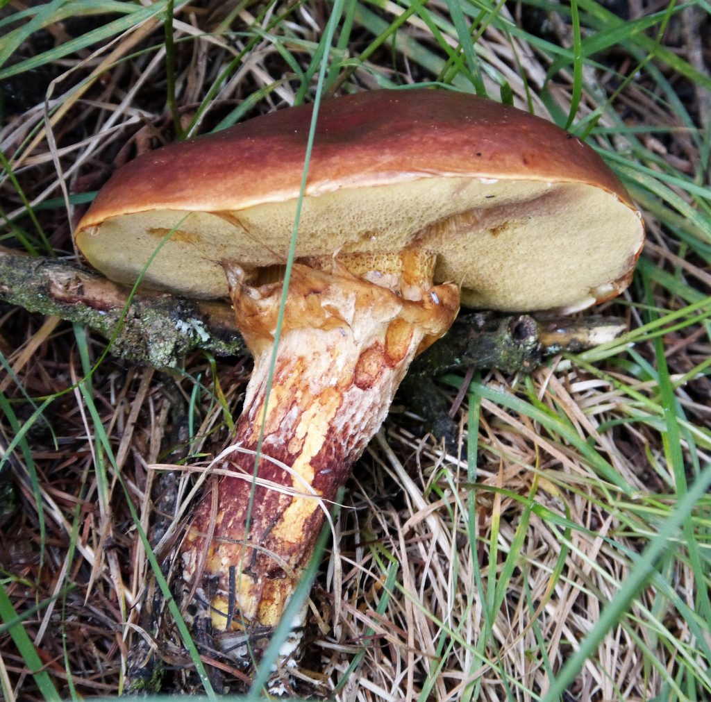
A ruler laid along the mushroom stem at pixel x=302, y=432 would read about 7.8 cm.
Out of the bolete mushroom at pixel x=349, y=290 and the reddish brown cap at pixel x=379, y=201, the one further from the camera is the bolete mushroom.
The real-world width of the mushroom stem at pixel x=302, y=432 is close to 2.3 cm.
